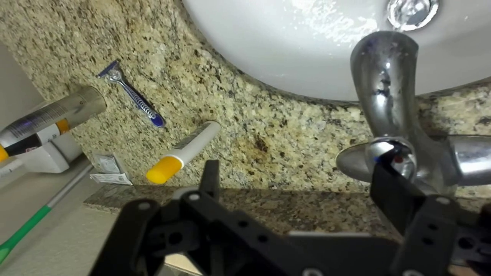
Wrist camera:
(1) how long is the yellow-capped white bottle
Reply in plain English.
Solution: In the real world, the longest dimension of the yellow-capped white bottle is about 11.8 centimeters.
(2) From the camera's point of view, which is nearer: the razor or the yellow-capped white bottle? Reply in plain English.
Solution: Between the razor and the yellow-capped white bottle, the one more in the foreground is the yellow-capped white bottle.
